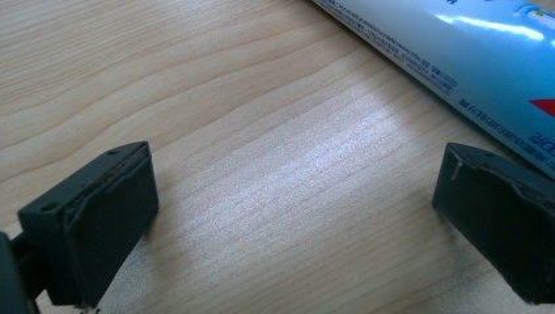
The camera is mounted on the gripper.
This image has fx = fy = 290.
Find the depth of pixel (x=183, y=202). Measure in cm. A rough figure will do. around 10 centimetres
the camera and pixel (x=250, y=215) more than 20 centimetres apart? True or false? false
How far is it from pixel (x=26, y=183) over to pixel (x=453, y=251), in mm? around 149 millimetres
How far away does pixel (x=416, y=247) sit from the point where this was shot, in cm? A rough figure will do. around 9 centimetres
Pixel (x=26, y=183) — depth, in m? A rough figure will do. around 0.10 metres
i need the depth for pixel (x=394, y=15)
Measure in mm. around 103 millimetres
